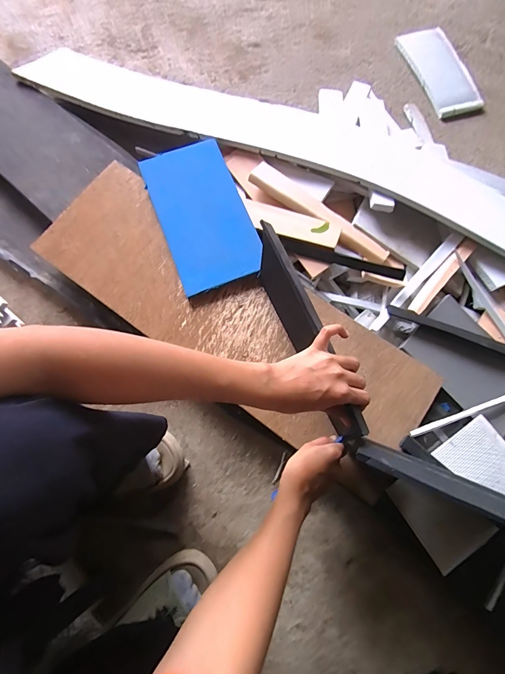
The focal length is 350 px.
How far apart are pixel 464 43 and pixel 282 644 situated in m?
1.325

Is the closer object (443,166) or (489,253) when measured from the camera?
(489,253)

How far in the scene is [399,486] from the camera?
51.1cm

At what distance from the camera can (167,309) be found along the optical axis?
0.592 m

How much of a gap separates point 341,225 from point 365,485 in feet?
1.391

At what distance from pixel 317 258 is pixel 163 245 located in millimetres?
274

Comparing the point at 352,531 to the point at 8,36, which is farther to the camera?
the point at 8,36

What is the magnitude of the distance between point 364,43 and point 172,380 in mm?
996

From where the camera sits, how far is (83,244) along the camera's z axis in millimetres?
618

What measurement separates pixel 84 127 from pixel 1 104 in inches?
7.31

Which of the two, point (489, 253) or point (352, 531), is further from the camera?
point (489, 253)

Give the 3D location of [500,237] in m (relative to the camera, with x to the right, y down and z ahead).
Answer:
(0.474, -0.189, 0.670)

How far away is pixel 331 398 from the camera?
370 millimetres

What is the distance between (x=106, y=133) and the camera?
27.91 inches

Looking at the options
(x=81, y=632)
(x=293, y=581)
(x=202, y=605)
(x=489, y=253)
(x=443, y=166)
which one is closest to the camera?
(x=202, y=605)

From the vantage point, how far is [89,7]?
857 mm

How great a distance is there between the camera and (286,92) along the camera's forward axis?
2.666 ft

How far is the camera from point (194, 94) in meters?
0.755

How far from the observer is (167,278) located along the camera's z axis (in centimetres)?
60.4

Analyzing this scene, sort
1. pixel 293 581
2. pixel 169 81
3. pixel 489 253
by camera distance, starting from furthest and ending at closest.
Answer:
pixel 169 81
pixel 489 253
pixel 293 581

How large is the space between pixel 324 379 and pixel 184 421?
0.319 meters

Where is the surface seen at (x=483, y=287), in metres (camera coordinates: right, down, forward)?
(0.423, -0.091, 0.640)

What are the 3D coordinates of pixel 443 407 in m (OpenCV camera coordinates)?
(0.305, 0.113, 0.560)
